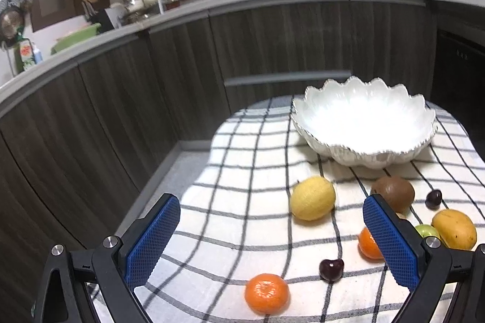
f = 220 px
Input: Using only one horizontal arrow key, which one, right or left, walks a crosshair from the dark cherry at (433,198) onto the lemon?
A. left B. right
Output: A
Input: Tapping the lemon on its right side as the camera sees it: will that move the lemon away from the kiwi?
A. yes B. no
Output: A
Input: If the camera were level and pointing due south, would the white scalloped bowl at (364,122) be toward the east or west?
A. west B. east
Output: A
